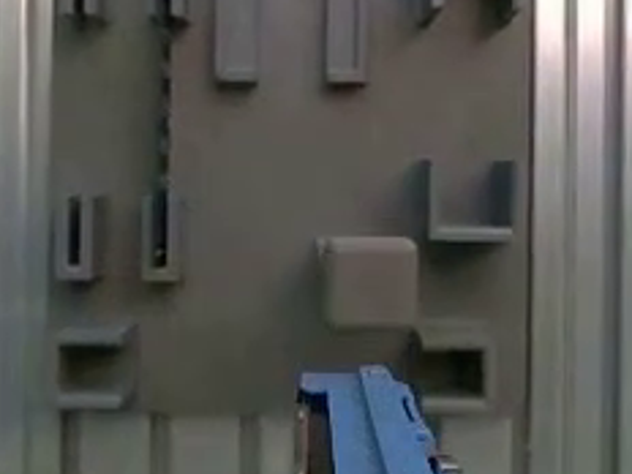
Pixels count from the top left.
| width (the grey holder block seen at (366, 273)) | 1.1 inches |
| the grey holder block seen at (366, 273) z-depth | 13.0 inches |
